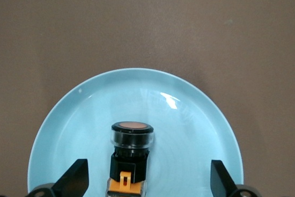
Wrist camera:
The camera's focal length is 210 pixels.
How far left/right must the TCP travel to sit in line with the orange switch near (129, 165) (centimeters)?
1.5 centimeters to the left
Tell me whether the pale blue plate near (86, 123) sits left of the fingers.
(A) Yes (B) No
(A)
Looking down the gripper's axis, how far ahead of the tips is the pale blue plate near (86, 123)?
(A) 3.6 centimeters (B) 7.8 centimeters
(A)
